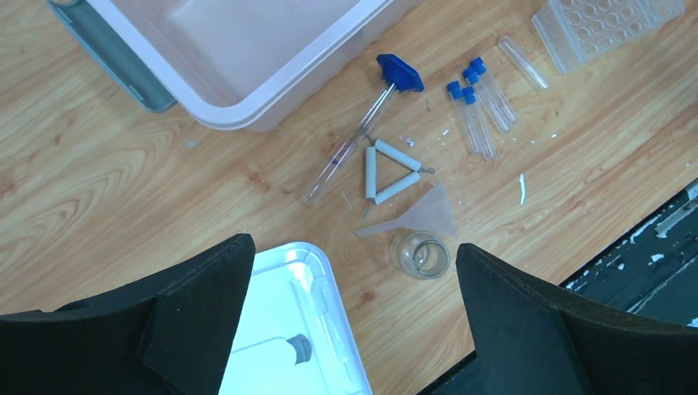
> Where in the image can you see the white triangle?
387,171
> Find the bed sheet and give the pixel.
no bed sheet in view
